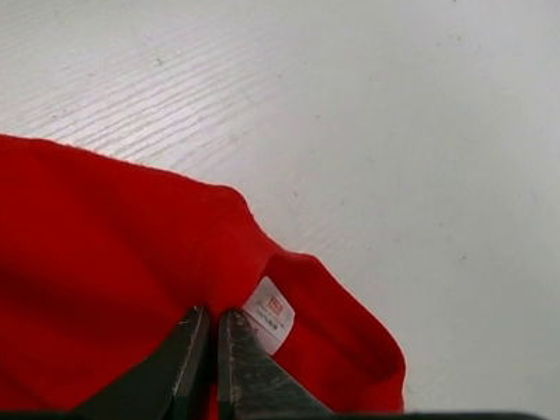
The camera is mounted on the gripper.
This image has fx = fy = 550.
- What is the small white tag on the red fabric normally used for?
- Showing brand or care information
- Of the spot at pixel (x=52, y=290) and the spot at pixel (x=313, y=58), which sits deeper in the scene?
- the spot at pixel (x=313, y=58)
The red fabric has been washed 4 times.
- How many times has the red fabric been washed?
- 4 times
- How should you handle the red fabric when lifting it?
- Pinch a fold firmly and lift slowly so it doesn't slip or snag.
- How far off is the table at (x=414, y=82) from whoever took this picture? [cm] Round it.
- 33 centimeters
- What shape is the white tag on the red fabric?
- The tag is roughly rectangular.
